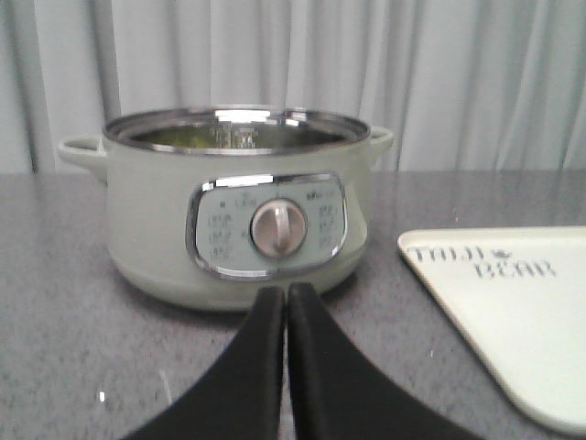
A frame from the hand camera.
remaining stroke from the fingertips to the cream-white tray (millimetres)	252
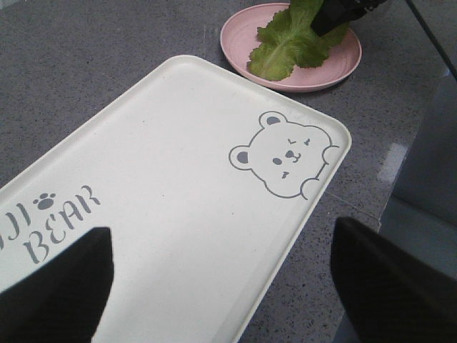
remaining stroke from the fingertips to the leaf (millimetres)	414
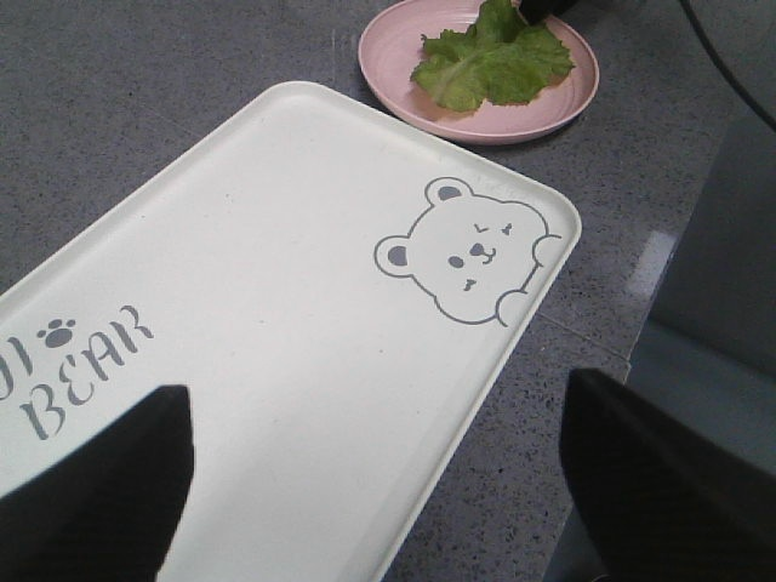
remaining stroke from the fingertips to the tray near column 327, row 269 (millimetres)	259
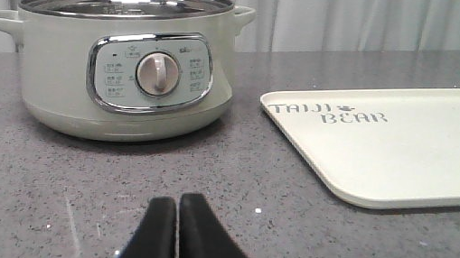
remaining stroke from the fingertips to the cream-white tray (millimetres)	301
